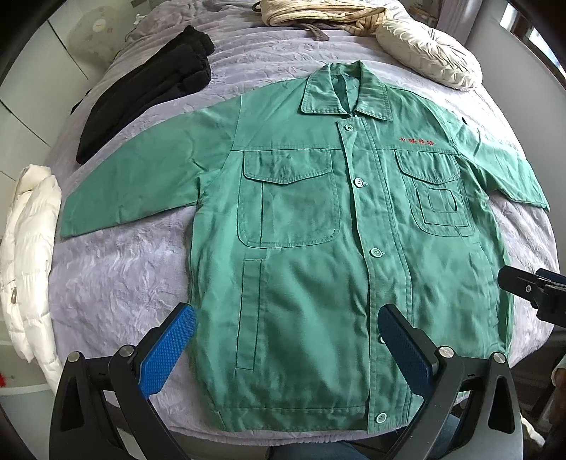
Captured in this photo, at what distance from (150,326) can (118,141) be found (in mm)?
413

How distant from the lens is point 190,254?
28.5 centimetres

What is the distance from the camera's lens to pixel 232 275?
0.270 m

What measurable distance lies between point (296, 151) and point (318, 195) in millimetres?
88

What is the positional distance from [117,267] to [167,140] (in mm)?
247

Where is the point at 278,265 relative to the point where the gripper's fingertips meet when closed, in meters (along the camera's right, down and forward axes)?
(-0.009, -0.004, 0.138)

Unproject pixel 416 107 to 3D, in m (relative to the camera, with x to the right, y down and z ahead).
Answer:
(0.267, -0.272, 0.327)

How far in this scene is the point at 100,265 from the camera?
28.9 centimetres

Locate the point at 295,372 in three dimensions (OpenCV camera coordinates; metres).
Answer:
(0.011, 0.153, 0.221)

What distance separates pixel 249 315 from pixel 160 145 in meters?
0.343

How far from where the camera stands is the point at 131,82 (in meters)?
0.347

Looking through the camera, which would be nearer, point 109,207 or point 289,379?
point 289,379

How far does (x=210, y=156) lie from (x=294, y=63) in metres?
0.335

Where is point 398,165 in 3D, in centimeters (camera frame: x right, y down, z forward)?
(18.6, -12.6, 31.4)

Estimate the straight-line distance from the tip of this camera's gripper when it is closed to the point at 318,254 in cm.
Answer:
14.5

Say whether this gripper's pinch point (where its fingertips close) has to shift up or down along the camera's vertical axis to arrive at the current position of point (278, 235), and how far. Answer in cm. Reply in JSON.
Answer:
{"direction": "up", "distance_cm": 4.2}

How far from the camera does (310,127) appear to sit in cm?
34.0

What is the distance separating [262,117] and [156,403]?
1.664 ft

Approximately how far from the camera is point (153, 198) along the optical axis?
0.313 meters

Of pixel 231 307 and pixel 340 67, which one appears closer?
pixel 231 307

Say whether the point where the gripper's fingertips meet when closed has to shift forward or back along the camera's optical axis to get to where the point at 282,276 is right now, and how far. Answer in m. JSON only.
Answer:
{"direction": "forward", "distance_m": 0.132}

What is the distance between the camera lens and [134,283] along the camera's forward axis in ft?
0.910

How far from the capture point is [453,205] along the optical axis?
0.287 m

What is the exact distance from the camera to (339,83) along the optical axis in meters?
0.351
